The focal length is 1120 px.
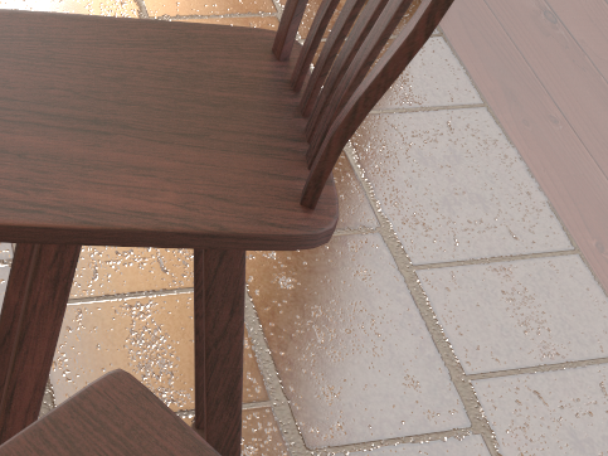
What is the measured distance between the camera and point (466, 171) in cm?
273

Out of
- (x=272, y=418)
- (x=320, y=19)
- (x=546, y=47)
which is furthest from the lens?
(x=546, y=47)

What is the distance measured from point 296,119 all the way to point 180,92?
15 centimetres

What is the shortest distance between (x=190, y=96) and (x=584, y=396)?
1.27m

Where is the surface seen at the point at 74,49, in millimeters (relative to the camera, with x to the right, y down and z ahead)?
(-287, -224, 1388)

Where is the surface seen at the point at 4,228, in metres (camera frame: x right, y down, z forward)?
(-0.32, 0.00, 1.16)

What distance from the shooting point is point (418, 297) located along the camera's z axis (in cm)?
240

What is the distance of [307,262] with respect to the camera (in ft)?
7.91

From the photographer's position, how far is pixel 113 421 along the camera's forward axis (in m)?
1.01

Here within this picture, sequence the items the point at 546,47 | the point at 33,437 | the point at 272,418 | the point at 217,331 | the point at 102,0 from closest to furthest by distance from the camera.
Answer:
the point at 33,437 < the point at 217,331 < the point at 272,418 < the point at 102,0 < the point at 546,47

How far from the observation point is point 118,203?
3.98 ft

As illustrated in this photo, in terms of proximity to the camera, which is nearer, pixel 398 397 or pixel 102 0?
pixel 398 397

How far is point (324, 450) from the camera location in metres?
2.07

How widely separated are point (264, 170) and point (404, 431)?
0.99 m

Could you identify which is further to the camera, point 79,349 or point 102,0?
point 102,0

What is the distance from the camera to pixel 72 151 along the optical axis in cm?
125

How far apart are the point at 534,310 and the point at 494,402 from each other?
0.95 feet

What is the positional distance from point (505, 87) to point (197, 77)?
1749mm

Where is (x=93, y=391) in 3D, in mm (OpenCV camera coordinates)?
(-197, 153, 1029)

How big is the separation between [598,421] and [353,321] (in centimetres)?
52

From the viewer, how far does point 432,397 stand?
7.27 ft

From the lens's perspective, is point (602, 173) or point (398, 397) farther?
point (602, 173)

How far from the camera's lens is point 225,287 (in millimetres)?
1391
